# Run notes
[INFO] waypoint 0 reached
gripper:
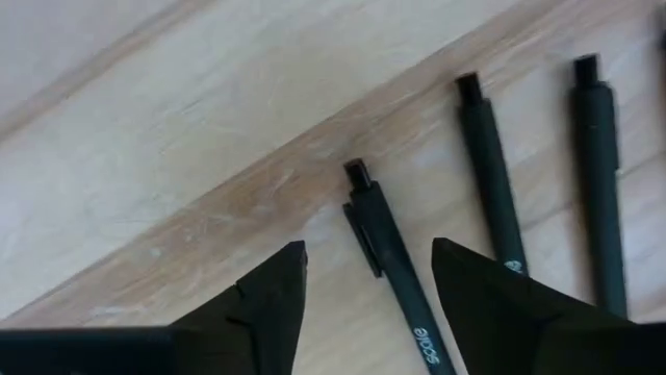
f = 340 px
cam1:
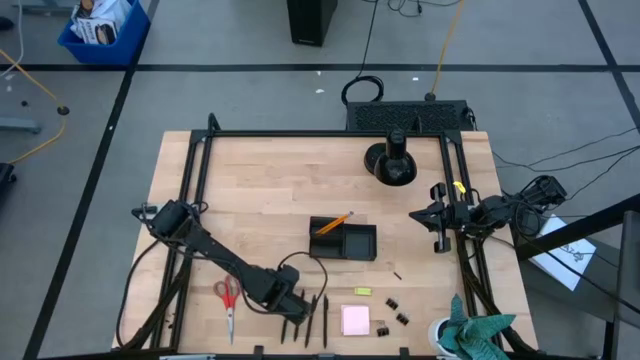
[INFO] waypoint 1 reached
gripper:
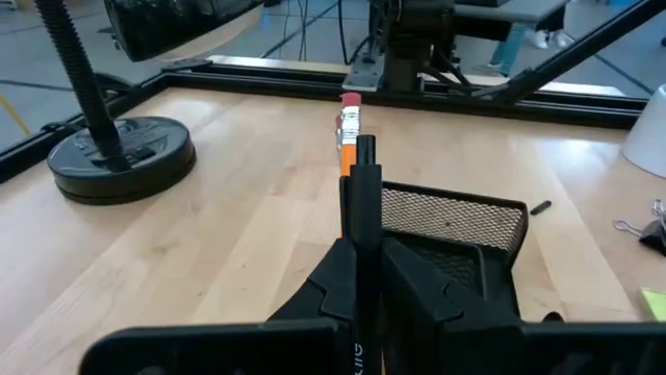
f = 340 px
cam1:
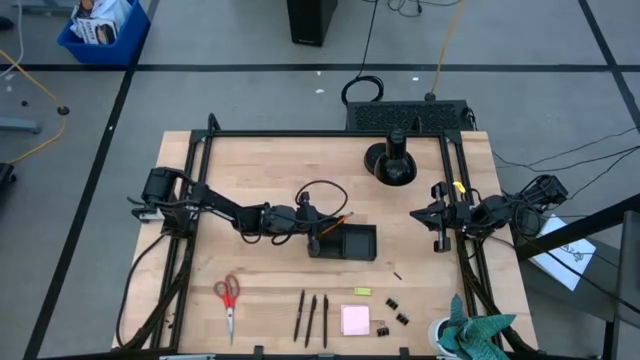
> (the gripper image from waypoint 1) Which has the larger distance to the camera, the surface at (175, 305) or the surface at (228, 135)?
surface at (228, 135)
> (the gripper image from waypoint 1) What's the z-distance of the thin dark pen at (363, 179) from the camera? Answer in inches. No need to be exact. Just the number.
4
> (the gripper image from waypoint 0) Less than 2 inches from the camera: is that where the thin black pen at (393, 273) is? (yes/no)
no
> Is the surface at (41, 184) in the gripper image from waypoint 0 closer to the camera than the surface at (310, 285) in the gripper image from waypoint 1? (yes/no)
no
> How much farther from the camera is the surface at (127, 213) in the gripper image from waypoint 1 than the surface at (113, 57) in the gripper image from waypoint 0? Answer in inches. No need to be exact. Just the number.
8
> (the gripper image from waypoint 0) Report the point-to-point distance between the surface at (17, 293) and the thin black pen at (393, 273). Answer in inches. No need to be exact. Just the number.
5
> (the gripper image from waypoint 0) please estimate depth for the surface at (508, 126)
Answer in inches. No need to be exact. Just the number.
4
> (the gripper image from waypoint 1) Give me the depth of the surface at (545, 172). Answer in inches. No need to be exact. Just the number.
14
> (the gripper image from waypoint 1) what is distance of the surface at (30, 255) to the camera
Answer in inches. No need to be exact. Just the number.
10
